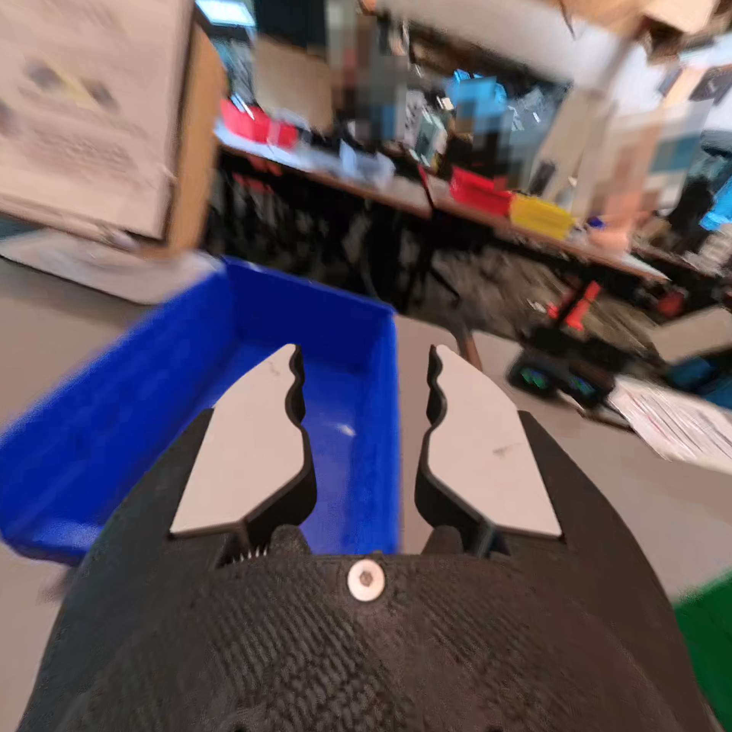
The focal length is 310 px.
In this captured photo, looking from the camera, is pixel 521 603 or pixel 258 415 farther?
pixel 258 415

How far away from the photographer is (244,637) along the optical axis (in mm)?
44

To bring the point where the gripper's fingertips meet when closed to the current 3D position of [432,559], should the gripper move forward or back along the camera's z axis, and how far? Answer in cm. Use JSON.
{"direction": "back", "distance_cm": 9.2}

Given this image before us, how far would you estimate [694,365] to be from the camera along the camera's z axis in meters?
2.38

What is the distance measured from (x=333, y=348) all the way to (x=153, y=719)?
382mm

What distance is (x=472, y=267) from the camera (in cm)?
349.6

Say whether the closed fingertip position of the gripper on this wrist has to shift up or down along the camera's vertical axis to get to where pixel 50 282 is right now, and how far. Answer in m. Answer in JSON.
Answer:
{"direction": "up", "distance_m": 0.101}

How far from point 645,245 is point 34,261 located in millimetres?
5464

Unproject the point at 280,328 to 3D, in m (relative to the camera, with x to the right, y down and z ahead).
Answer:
(-0.113, -0.049, 0.404)

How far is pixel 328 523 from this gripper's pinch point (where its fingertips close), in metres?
0.19

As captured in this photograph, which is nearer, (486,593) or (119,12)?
(486,593)

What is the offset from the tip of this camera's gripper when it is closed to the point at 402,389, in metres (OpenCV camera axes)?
(0.050, 0.040, 0.285)

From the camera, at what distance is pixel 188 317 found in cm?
30.1

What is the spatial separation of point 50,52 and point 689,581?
2.675 feet

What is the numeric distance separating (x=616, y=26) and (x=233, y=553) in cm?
781.8

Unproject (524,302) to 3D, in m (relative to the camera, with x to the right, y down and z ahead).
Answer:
(1.580, -0.635, 3.056)

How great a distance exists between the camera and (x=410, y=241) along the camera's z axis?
8.238 ft

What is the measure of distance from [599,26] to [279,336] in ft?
24.81

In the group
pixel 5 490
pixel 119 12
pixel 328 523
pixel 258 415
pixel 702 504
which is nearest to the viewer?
pixel 258 415

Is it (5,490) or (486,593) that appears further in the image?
(5,490)

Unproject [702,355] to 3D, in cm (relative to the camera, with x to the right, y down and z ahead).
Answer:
(260.7, -8.4, 237.7)

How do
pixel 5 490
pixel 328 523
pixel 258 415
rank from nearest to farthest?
1. pixel 258 415
2. pixel 5 490
3. pixel 328 523

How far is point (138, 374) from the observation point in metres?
0.25

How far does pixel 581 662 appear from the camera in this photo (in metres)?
0.04

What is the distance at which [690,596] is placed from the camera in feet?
0.80

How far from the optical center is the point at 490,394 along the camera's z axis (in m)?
0.10

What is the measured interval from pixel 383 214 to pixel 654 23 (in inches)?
260.59
